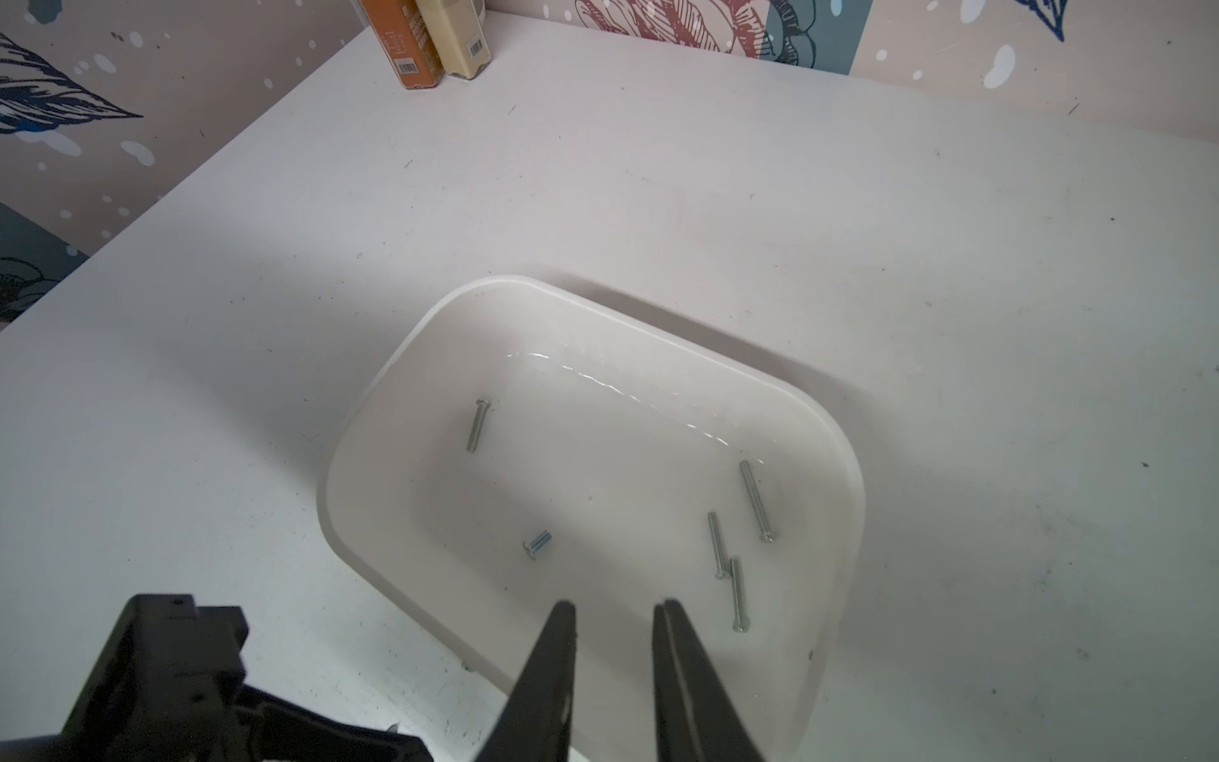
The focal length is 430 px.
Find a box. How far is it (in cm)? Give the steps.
Pixel: (421, 54)
Opposite edges: (384, 49), (427, 30)
Apparent size = √((427 − 384)² + (49 − 30)²) = 47 px
Actual size ≈ 4.9 cm
Distance = focal length × actual size ÷ apparent size = 430 × 4.9 ÷ 47 = 44.8 cm
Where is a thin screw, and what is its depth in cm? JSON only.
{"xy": [746, 469], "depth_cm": 25.5}
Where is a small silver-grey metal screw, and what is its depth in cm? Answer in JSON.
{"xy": [713, 519], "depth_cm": 24.5}
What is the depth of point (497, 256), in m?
0.356
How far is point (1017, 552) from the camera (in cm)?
22.7
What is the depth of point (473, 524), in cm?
26.1
